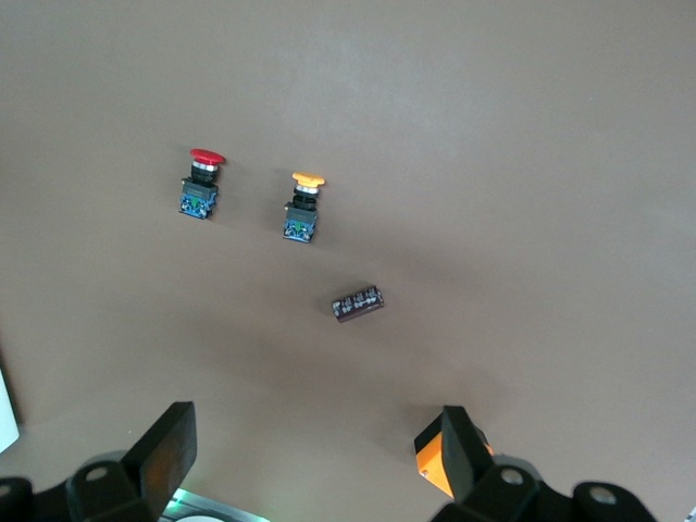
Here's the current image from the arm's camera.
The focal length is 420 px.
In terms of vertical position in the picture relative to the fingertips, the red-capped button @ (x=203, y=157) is further up.
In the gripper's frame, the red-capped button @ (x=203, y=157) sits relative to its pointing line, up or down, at 143 mm up.
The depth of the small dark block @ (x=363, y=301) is 531 mm.
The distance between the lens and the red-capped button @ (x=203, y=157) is 483 mm.
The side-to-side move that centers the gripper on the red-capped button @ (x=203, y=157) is 155 mm left.
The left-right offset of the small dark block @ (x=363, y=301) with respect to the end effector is 31 mm right.
